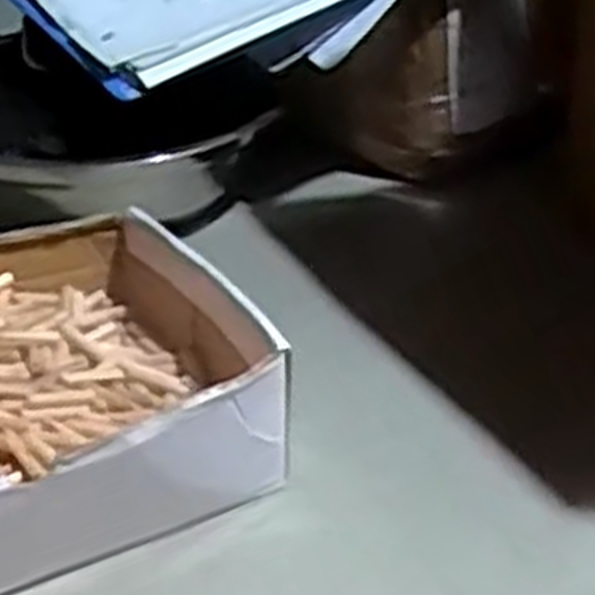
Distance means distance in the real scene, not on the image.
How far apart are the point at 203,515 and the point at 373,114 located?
0.365m

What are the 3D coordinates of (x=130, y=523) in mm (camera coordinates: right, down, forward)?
(-67, 90, 474)

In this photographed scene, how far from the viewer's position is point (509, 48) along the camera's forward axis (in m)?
0.792

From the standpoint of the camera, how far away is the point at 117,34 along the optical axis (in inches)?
26.56

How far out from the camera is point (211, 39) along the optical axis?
654mm

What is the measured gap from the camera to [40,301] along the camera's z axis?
588 mm

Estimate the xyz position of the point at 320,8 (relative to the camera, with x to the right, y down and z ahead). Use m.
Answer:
(0.013, -0.163, 0.675)

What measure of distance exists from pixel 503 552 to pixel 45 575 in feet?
0.595

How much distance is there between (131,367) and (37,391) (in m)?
0.051

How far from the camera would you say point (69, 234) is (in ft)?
1.962

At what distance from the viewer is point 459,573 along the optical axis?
465 mm

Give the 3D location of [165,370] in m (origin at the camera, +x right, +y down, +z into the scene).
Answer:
(-0.063, 0.034, 0.562)

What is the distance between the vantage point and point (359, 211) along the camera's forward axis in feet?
2.496

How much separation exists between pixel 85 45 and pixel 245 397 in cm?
29.8

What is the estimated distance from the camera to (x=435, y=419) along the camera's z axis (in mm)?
565

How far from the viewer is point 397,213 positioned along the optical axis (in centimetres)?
75.4

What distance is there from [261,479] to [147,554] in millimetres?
57

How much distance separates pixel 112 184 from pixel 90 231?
8.4 cm
